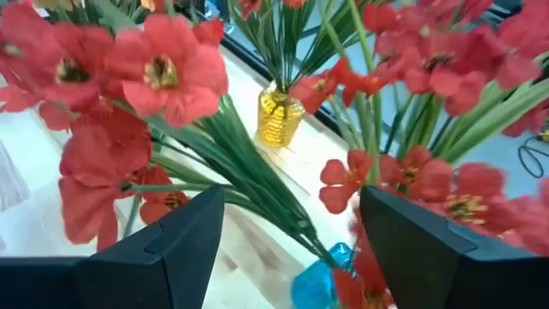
Input: the depth at the point at column 53, row 147?
Output: Approx. 39.2 centimetres.
Input: the depth at the point at column 242, row 285?
Output: Approx. 32.4 centimetres.
Input: the depth at the point at column 188, row 243?
Output: Approx. 6.8 centimetres.
Input: the depth at the point at column 273, row 89?
Output: Approx. 40.2 centimetres.
Input: the depth at the point at column 232, row 278?
Output: Approx. 32.7 centimetres.
